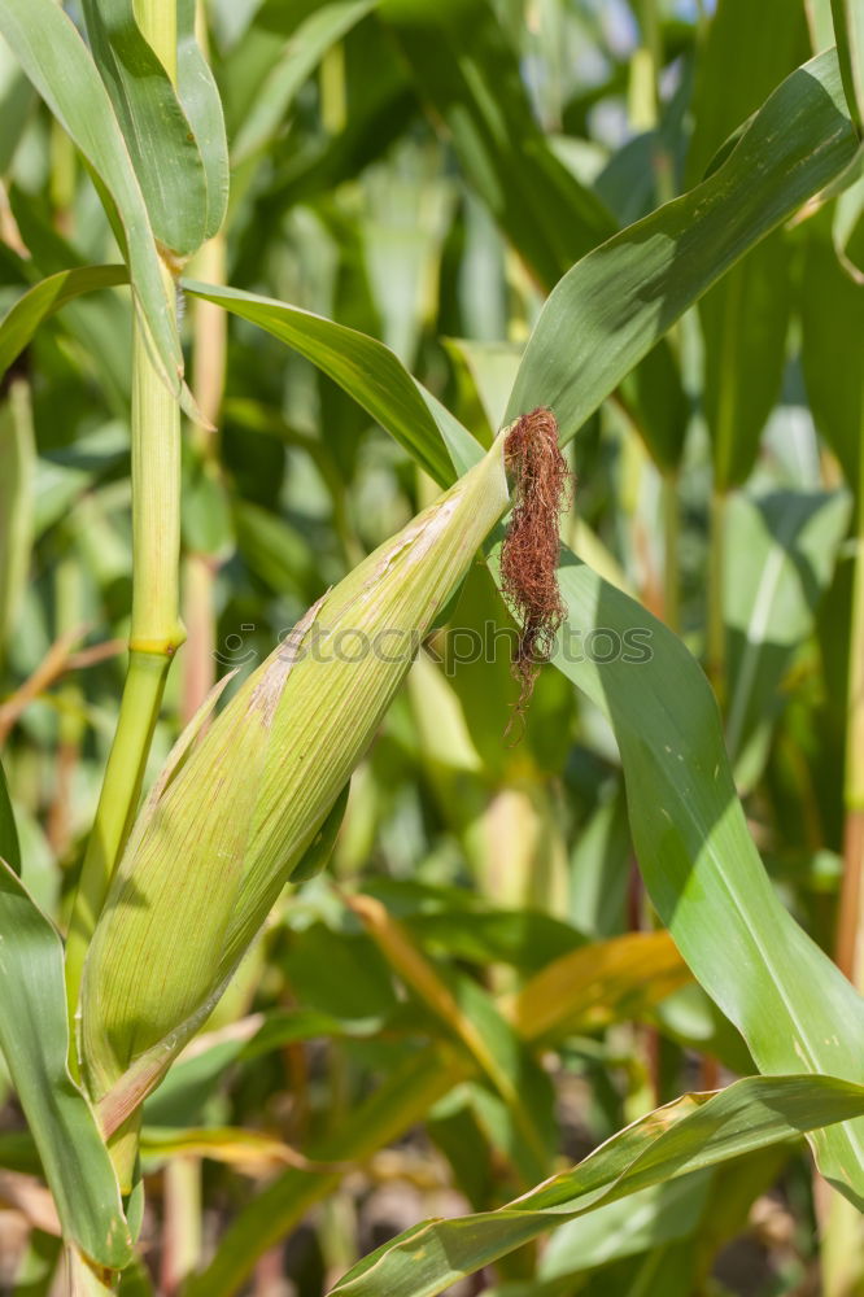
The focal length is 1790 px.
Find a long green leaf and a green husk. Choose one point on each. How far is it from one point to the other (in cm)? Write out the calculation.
Long green leaf: at (683, 249), depth ≈ 58.1 cm
Green husk: at (261, 797), depth ≈ 55.1 cm
Difference in the image plane ≈ 22.0 cm
Depth difference = 58.1 − 55.1 = 3.0 cm
Distance = √(difference in the image plane² + depth difference²) = √(22.0² + 3.0²) = 22.2 cm
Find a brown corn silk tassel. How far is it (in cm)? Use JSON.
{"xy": [535, 544], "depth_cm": 57.4}
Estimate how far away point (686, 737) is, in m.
0.62
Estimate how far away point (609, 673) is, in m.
0.62
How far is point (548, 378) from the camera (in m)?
0.59
